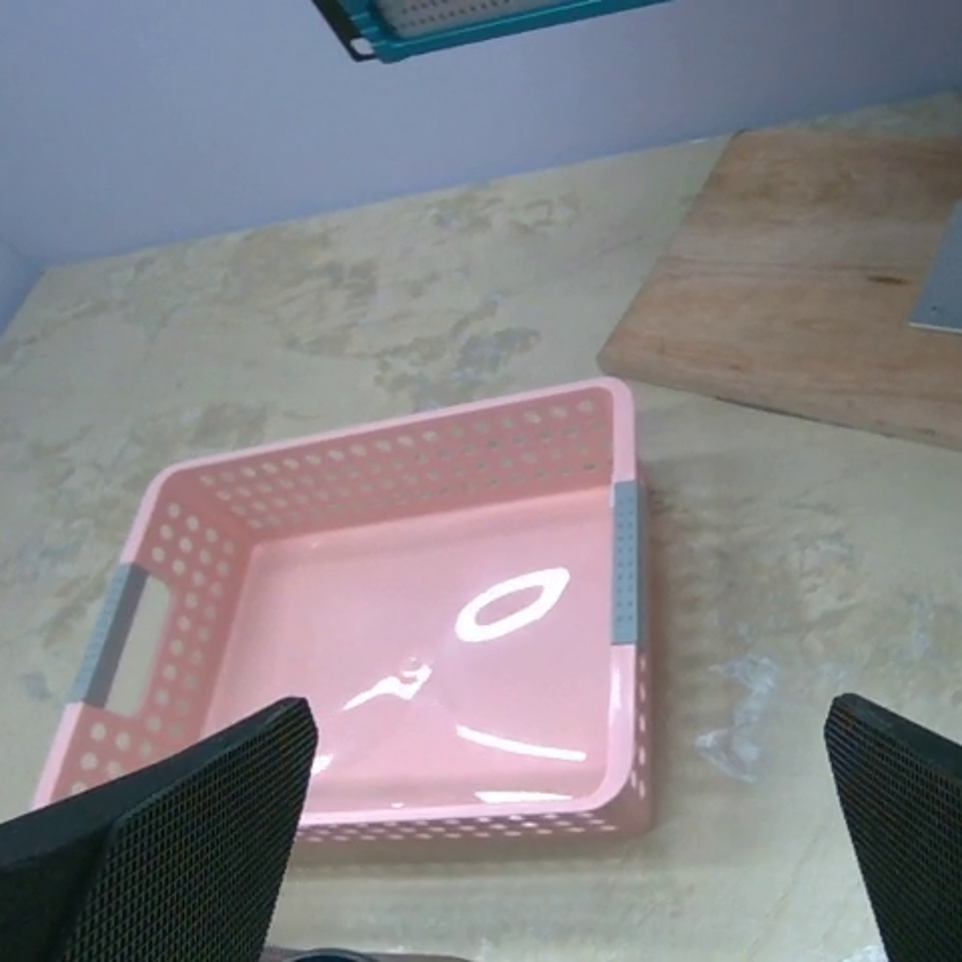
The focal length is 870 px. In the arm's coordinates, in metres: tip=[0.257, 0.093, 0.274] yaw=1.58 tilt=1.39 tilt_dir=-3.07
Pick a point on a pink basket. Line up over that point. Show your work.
Pink basket: pixel (389, 566)
Spot straight below the gripper: (806, 952)
Offset right in the picture: about -0.210 m
Offset up in the picture: about 0.221 m
Picture right, in the arm's axes = (cos(yaw), sin(yaw)) = (cos(1.58), sin(1.58)) = (-0.009, 1.000)
Picture up, in the arm's axes = (-sin(yaw), cos(yaw)) = (-1.000, -0.009)
Move = offset right * picture right + offset up * picture up = -0.210 * (-0.009, 1.000) + 0.221 * (-1.000, -0.009) = (-0.219, -0.212) m
New position = tip + move = (0.257, 0.093) + (-0.219, -0.212) = (0.038, -0.119) m
Length of the move = sqrt((-0.219)^2 + (-0.212)^2) = 0.305 m
Lined up already (within 0.02 m)? 0.305 >= 0.02, so no
